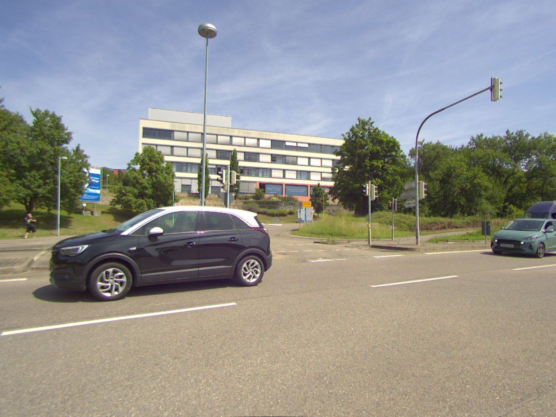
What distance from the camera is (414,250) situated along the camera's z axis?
46.3 ft

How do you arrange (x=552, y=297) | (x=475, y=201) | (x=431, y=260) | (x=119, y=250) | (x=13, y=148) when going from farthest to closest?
(x=475, y=201)
(x=13, y=148)
(x=431, y=260)
(x=552, y=297)
(x=119, y=250)

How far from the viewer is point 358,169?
44.9 meters

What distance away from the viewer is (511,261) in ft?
36.6

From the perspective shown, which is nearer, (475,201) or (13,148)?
(13,148)

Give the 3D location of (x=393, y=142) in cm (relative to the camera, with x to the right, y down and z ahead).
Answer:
(1421, -775, 4237)

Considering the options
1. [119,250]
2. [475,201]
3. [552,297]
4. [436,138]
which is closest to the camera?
[119,250]

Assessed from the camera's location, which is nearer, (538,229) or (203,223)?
(203,223)

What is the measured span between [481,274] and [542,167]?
40.8 m

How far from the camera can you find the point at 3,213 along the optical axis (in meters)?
34.2

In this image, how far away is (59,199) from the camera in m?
31.4

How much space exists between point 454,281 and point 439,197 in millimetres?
39281

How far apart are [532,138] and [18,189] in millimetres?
55352

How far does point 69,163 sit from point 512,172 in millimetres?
49510

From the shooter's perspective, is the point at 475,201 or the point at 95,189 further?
the point at 95,189

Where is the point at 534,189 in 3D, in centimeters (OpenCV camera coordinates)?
(3401, -235, 4605)

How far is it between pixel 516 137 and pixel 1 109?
5690cm

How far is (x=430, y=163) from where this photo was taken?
43.4 metres

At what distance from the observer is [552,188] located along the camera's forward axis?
4478 centimetres

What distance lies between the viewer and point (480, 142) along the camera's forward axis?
156 ft

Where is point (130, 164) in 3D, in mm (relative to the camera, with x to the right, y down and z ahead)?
(-20094, -5786, 46096)

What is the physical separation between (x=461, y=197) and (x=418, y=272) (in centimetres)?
3634

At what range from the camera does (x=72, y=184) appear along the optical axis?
117 ft
